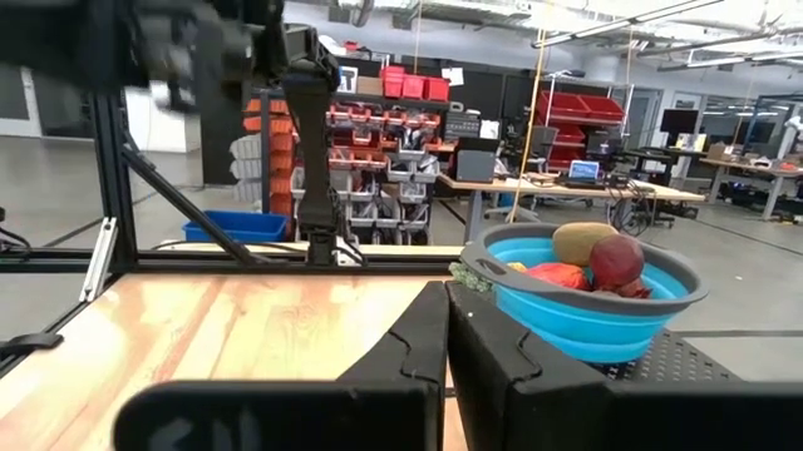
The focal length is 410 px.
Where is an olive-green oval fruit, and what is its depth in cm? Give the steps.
Position in the image: (575, 237)
Edge pixels: (584, 222), (584, 266)
Size in pixels = 266 - 222 = 44 px
Actual size: about 4.7 cm
Distance from the camera = focal length * actual size / size in pixels = 410 * 4.7 / 44 = 43.8 cm
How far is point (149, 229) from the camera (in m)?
3.08
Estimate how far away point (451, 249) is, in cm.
100.5
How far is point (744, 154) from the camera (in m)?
5.38
